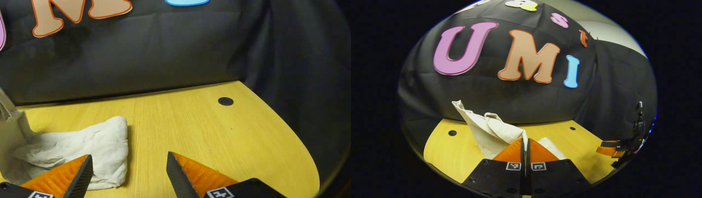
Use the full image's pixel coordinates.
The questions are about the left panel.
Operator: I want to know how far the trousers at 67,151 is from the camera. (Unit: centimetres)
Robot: That's 29 cm.
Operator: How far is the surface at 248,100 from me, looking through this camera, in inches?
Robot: It's about 20 in away.
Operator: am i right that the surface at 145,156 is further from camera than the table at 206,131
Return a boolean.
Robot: false
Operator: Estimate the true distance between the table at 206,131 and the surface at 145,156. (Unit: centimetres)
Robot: I get 17 cm.
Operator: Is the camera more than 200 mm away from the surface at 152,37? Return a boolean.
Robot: true
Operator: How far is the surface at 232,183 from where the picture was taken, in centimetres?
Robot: 10 cm from the camera.
